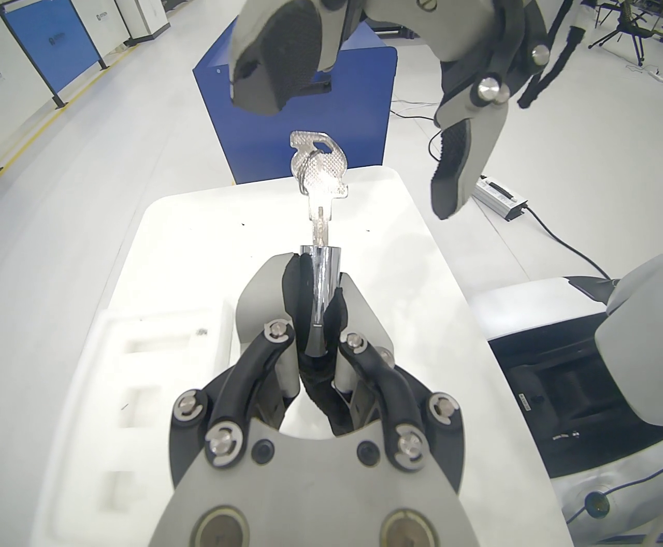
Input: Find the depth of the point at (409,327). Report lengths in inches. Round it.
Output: That's 14 in.
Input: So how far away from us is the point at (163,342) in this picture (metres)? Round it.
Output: Estimated at 0.35 m.
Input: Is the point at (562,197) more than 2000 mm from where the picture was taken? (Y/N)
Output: N
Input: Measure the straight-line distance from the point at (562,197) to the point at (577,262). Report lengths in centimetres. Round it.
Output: 49 cm
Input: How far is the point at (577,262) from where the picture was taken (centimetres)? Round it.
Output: Estimated at 109 cm.
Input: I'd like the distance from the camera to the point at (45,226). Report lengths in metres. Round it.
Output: Roughly 1.53 m.
